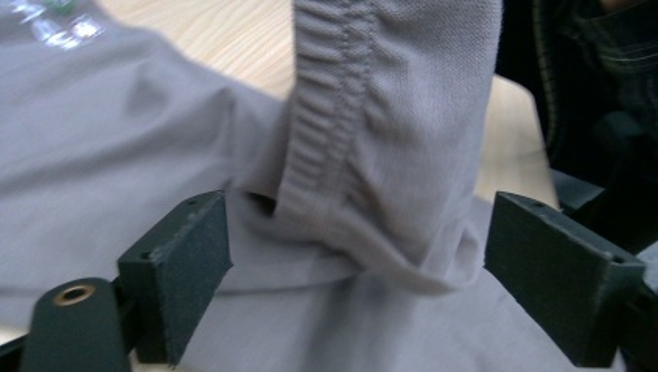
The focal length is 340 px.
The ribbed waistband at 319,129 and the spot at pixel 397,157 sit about 2.6 centimeters from each other.
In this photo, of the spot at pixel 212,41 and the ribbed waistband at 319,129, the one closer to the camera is the ribbed waistband at 319,129.
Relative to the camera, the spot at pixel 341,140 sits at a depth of 10.9 centimeters.
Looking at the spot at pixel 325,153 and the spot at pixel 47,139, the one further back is the spot at pixel 47,139.
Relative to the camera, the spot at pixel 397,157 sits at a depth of 10.6 centimeters.
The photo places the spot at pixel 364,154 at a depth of 10.7 centimeters.
